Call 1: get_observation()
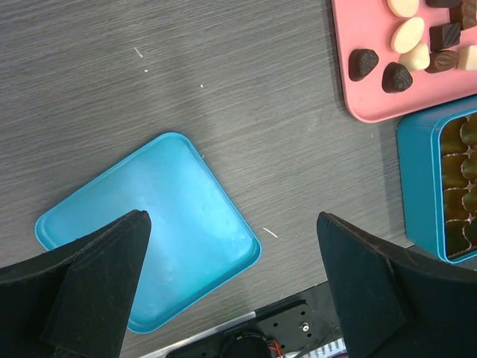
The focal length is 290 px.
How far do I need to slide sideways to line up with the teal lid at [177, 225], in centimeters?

From here, 6.6 centimeters to the left.

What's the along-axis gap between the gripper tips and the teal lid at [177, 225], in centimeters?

I'd say 9.1 centimeters.

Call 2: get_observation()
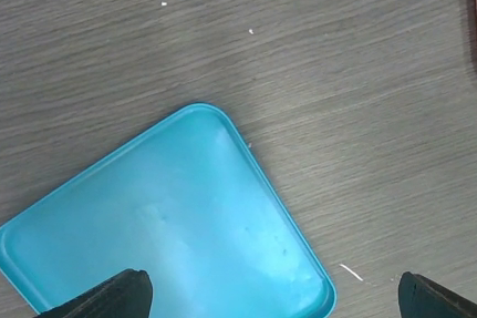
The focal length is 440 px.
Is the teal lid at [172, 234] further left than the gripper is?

yes

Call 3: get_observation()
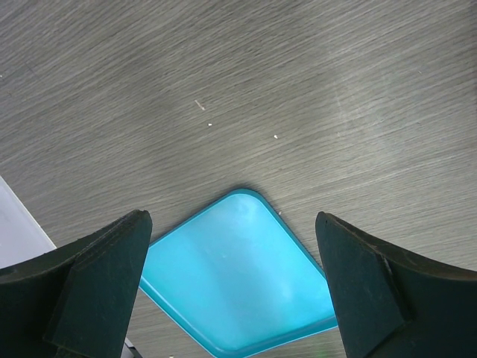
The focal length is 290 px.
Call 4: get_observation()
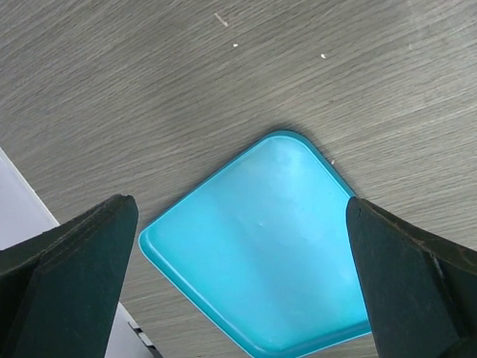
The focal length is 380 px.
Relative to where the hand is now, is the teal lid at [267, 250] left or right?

The answer is right.

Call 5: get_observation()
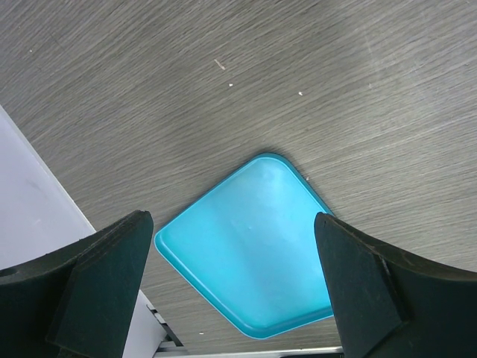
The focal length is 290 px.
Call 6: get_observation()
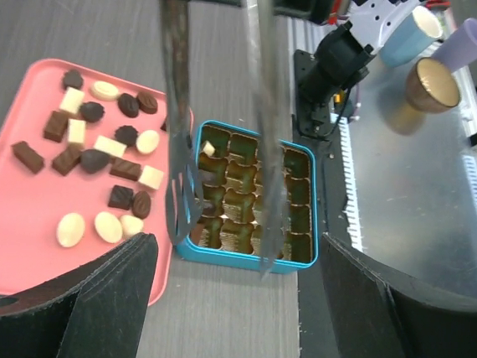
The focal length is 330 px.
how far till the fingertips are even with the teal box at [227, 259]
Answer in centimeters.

12.7 centimeters forward.

